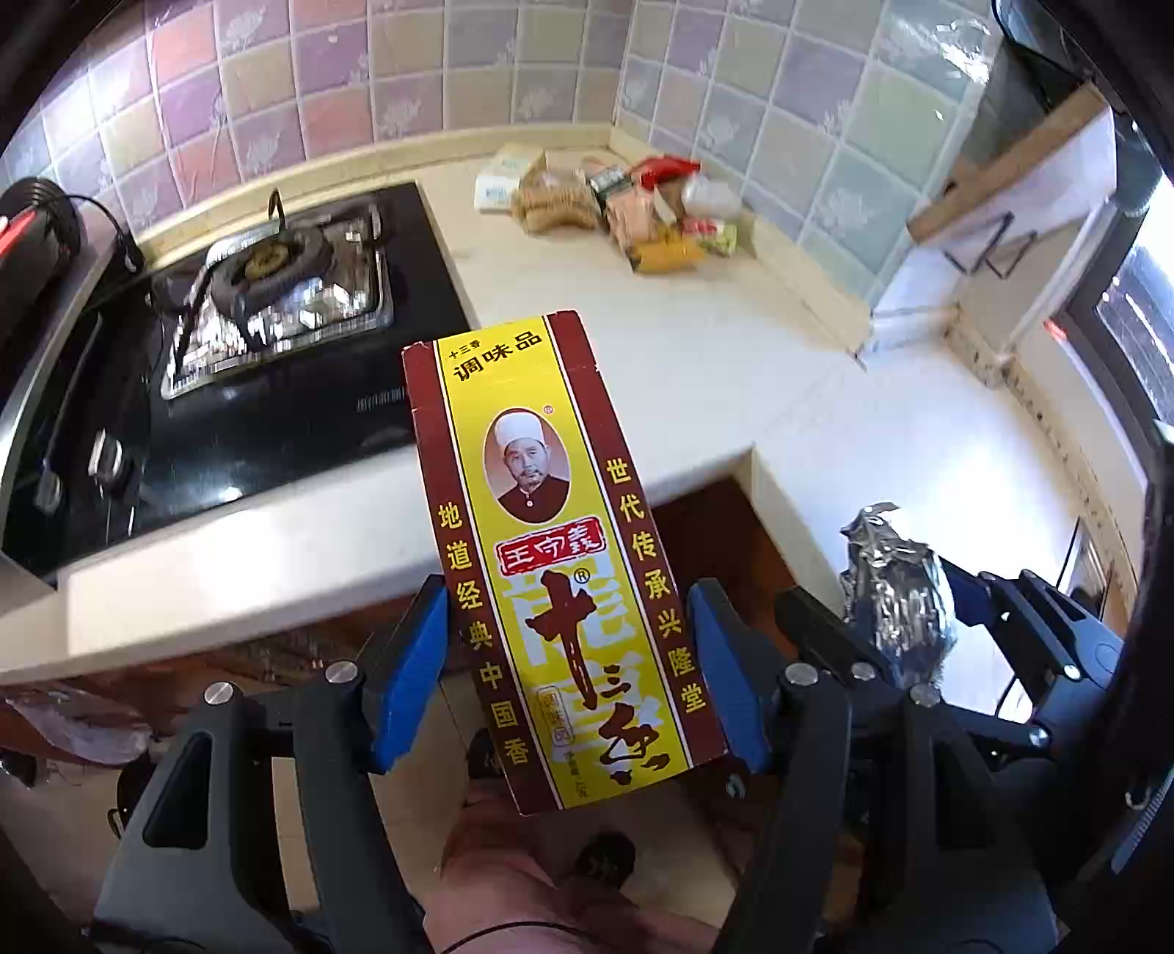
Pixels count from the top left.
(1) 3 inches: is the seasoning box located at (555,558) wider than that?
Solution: No
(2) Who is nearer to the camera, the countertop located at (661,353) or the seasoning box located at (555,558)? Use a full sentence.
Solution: Of the countertop located at (661,353) and the seasoning box located at (555,558), the camera is closer to the seasoning box.
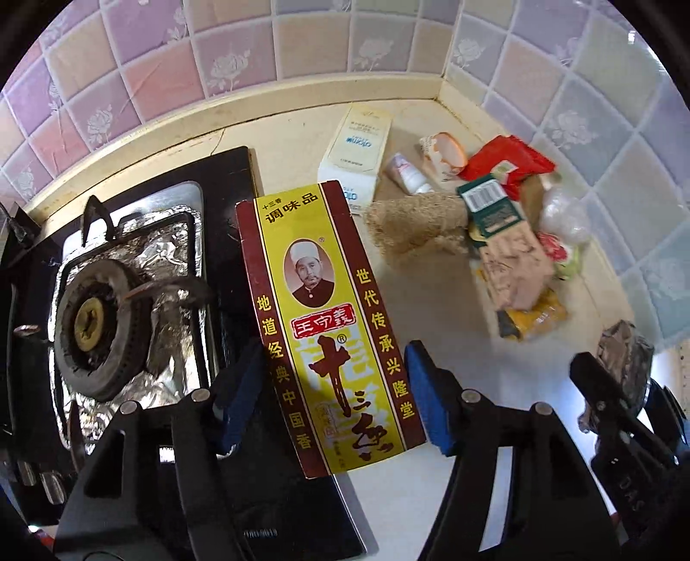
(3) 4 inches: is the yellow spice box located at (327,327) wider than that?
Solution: No
